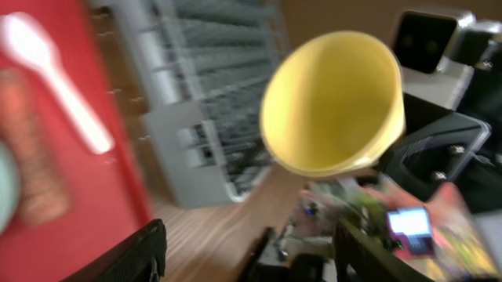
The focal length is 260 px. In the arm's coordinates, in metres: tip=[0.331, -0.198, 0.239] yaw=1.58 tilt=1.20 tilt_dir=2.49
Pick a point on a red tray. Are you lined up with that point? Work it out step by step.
Red tray: pixel (48, 251)
Spot straight below the gripper: (1, 233)
Offset right in the image ≈ 0.039 m
Offset up in the image ≈ -0.016 m
Image right, in the arm's axes = (cos(yaw), sin(yaw)) = (cos(1.58), sin(1.58)) = (-0.009, 1.000)
Image up, in the arm's axes = (-sin(yaw), cos(yaw)) = (-1.000, -0.009)
Move = offset right × image right + offset up × image up = 0.039 × (-0.009, 1.000) + (-0.016) × (-1.000, -0.009) = (0.016, 0.039) m
Goal = tip + move = (0.331, -0.198) + (0.016, 0.039) = (0.347, -0.159) m
Distance to move = √(0.016² + 0.039²) = 0.042 m
Lined up (within 0.02 m)? 0.042 ≥ 0.02, so no
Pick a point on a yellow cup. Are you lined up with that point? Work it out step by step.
Yellow cup: pixel (330, 113)
Spot straight below the gripper: (1, 233)
Offset right in the image ≈ 0.066 m
Offset up in the image ≈ 0.073 m
Image right, in the arm's axes = (cos(yaw), sin(yaw)) = (cos(1.58), sin(1.58)) = (-0.009, 1.000)
Image up, in the arm's axes = (-sin(yaw), cos(yaw)) = (-1.000, -0.009)
Move = offset right × image right + offset up × image up = 0.066 × (-0.009, 1.000) + 0.073 × (-1.000, -0.009) = (-0.074, 0.065) m
Goal = tip + move = (0.331, -0.198) + (-0.074, 0.065) = (0.257, -0.133) m
Distance to move = √((-0.074)² + 0.065²) = 0.098 m
Lined up (within 0.02 m)? 0.098 ≥ 0.02, so no
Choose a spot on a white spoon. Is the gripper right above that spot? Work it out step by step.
White spoon: pixel (30, 47)
Spot straight below the gripper: (1, 233)
Offset right in the image ≈ -0.031 m (measured in the arm's xy plane; from this camera angle, the point appears right of the landing spot)
Offset up in the image ≈ 0.174 m
Image right, in the arm's axes = (cos(yaw), sin(yaw)) = (cos(1.58), sin(1.58)) = (-0.009, 1.000)
Image up, in the arm's axes = (-sin(yaw), cos(yaw)) = (-1.000, -0.009)
Move = offset right × image right + offset up × image up = -0.031 × (-0.009, 1.000) + 0.174 × (-1.000, -0.009) = (-0.174, -0.033) m
Goal = tip + move = (0.331, -0.198) + (-0.174, -0.033) = (0.157, -0.231) m
Distance to move = √((-0.174)² + (-0.033)²) = 0.177 m
Lined up (within 0.02 m)? 0.177 ≥ 0.02, so no
